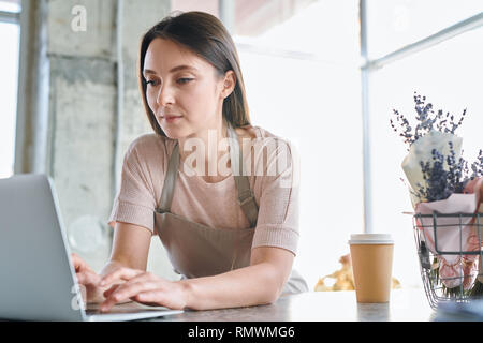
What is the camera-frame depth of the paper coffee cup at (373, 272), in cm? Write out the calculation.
Edges: (371, 233), (371, 303)
True span across the view ≈ 12.8 cm
Span in the image = 303 - 233 = 70 px
Focal length ≈ 530 px
Distance = focal length * true span / span in the image = 530 * 12.8 / 70 = 96.9 cm
